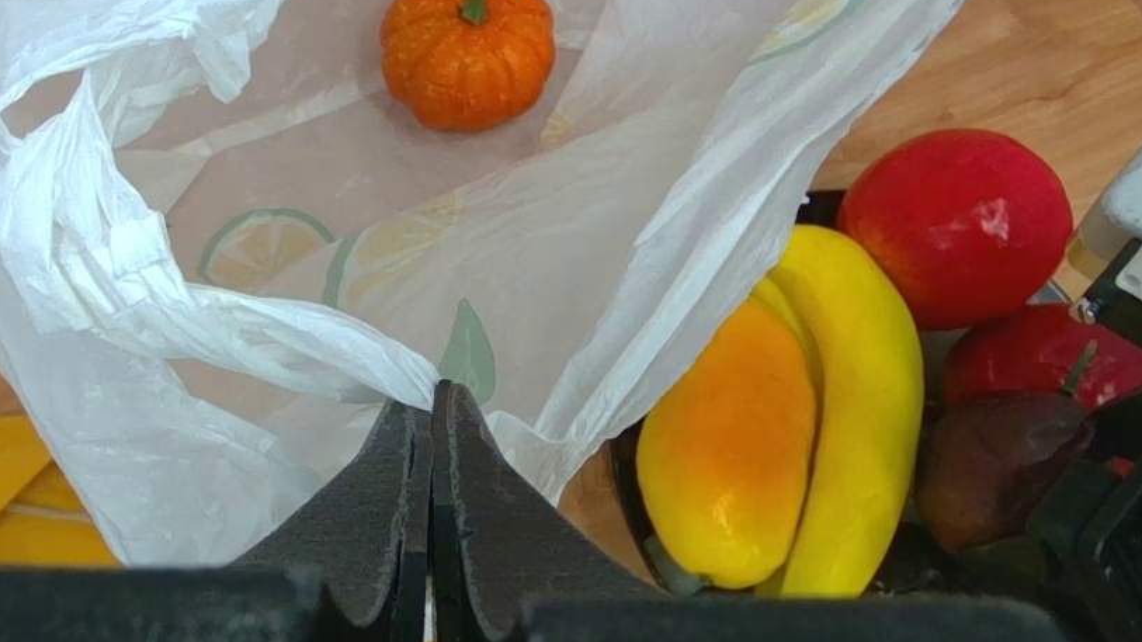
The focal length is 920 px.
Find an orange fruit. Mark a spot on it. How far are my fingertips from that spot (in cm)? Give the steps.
Where the fingertips would meet: at (433, 408), depth ~ 14.9 cm
Orange fruit: at (469, 44), depth ~ 40.1 cm
Forward = object depth - fingertip depth = 40.1 - 14.9 = 25.2 cm
Right of the fingertips ~ 1.5 cm
Down from the fingertips ~ -12.8 cm
Straight-line distance = sqrt(forward**2 + right**2 + down**2) = sqrt(25.2**2 + 1.5**2 + (-12.8)**2) = 28.3 cm
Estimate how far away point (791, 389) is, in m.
0.34
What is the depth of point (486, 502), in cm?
9.7
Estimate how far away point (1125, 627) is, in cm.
22.3
